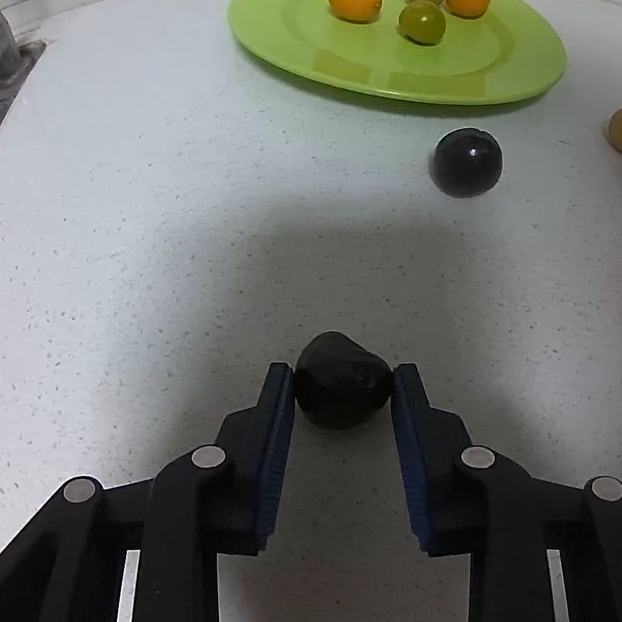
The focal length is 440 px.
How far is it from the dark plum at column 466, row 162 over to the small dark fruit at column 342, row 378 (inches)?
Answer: roughly 4.0 inches
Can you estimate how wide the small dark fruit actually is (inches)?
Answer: roughly 1.0 inches
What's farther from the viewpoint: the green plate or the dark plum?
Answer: the green plate
